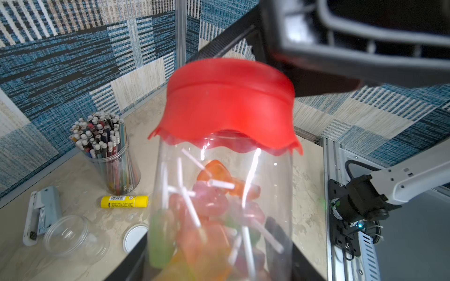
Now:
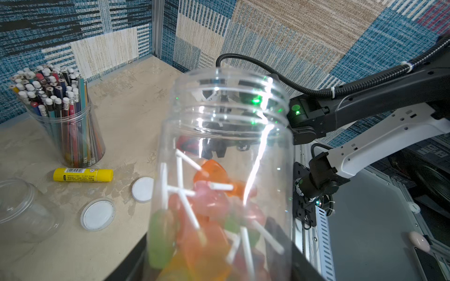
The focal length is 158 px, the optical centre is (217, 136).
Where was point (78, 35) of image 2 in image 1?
[116, 74]
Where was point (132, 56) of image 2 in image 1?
[160, 82]
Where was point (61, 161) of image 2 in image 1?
[106, 189]
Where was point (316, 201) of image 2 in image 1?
[359, 226]
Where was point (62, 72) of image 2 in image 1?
[106, 119]
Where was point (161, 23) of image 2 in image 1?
[184, 49]
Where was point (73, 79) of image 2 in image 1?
[115, 123]
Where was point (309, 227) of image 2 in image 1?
[351, 257]
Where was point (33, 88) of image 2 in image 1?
[86, 137]
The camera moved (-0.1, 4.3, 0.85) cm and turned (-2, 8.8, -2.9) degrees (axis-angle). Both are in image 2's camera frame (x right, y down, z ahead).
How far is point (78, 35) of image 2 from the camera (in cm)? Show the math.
In image 1: (116, 74)
Lens distortion: small, but non-square pixels can throw off triangulation
Depth ≈ 44.0 cm
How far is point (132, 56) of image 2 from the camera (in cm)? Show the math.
In image 1: (160, 82)
Lens distortion: small, but non-square pixels can throw off triangulation
Depth ≈ 64.8 cm
